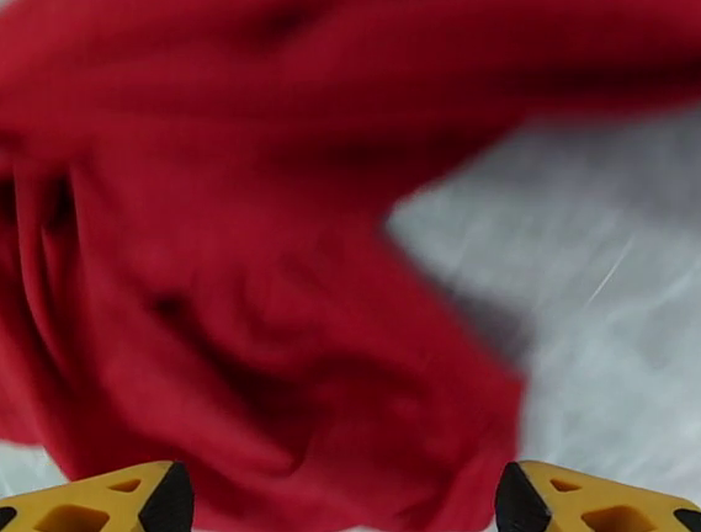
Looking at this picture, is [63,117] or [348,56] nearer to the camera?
[348,56]

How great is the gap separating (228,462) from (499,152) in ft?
0.473

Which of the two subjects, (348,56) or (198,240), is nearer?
(348,56)

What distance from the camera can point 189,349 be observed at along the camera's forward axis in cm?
17.5

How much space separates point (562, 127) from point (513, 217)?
0.113ft

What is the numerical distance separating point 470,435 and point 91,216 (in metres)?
0.156

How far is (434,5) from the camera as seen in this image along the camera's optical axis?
0.130 m

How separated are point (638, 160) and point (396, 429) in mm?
123

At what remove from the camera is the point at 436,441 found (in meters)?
0.172

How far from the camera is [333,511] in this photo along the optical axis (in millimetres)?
173

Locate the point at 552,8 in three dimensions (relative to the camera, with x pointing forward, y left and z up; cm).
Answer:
(13.1, -6.1, 7.5)

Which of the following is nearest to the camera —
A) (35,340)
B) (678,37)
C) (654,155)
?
(678,37)

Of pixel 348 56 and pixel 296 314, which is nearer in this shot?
pixel 348 56

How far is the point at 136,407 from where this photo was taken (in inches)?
7.19

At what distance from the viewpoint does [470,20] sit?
0.435ft

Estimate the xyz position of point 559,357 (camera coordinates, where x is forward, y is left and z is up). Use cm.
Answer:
(16.6, -7.2, -3.2)

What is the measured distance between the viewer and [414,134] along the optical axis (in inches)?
6.18

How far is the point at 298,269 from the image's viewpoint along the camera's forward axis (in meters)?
0.168

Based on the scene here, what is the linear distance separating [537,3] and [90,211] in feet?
0.548

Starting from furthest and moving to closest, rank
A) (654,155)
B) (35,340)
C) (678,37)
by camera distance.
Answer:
(35,340) > (654,155) > (678,37)

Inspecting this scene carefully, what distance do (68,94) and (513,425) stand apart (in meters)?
0.190

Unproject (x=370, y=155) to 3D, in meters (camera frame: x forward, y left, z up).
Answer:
(0.160, -0.006, 0.034)

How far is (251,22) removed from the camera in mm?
140
